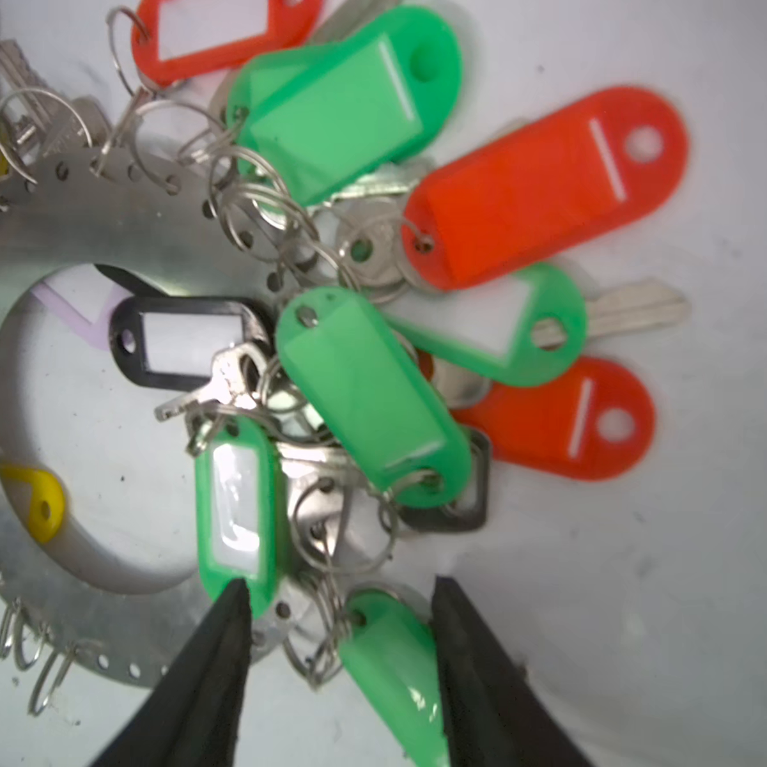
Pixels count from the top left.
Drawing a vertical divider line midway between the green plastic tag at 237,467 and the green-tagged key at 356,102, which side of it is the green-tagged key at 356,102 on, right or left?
right

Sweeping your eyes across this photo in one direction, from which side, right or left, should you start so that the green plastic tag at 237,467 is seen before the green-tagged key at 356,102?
left

